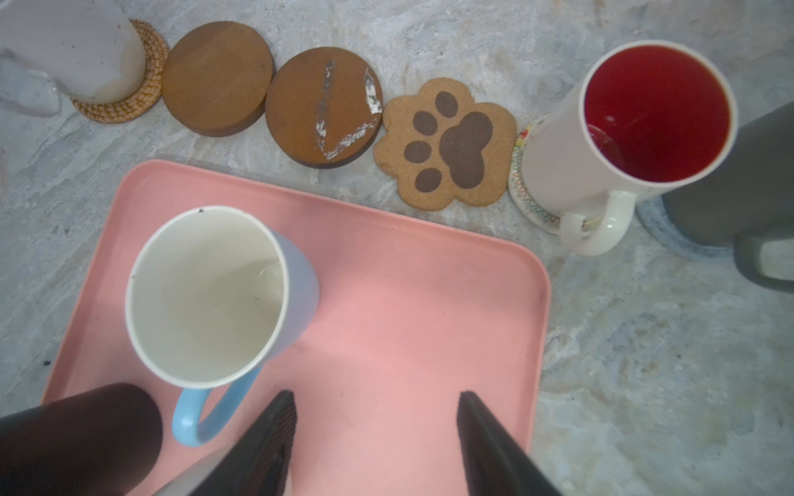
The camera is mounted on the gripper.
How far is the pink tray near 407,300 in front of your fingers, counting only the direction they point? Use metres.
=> 0.13 m
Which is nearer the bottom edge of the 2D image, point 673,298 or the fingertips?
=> the fingertips
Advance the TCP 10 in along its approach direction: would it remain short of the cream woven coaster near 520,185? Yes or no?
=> no
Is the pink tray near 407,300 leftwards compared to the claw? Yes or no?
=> no
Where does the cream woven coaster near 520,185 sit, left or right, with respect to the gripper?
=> right
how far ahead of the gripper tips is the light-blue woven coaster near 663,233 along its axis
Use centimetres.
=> 15 cm
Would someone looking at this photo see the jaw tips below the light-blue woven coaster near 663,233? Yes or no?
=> yes
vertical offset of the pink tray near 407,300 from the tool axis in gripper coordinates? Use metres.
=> down by 0.05 m
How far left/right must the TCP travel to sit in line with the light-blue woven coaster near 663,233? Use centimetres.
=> right by 24 cm
